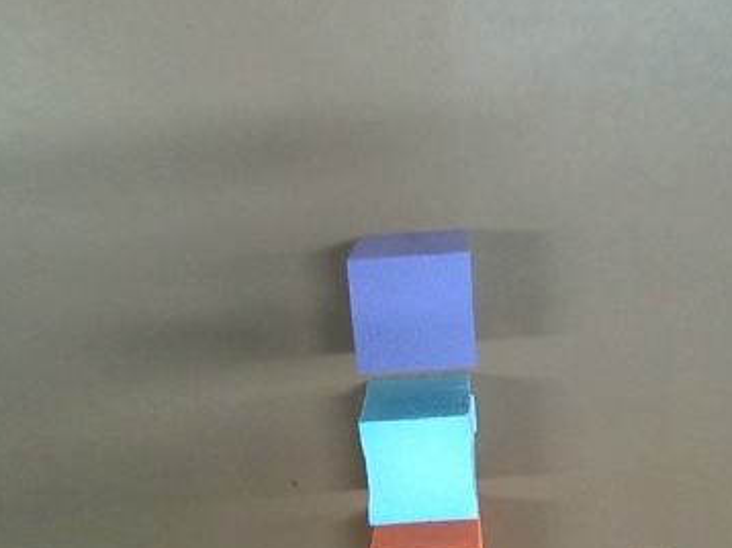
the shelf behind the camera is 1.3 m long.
Q1. Ranking the blue block at (418, 448) and the point at (140, 538) by distance from the camera, which comes out farther?
A1. I think the point at (140, 538).

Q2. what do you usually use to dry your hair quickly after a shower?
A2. a hair dryer

Q3. i need the depth for the point at (305, 287)
Answer in centimetres.
A3. Estimated at 46 cm.

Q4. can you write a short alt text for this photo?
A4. three colorful blocks lined up on a plain grayish-brown surface.

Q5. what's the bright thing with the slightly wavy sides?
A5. it looks like a small light blue block.

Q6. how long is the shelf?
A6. 1.3 m

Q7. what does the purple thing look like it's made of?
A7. maybe foam

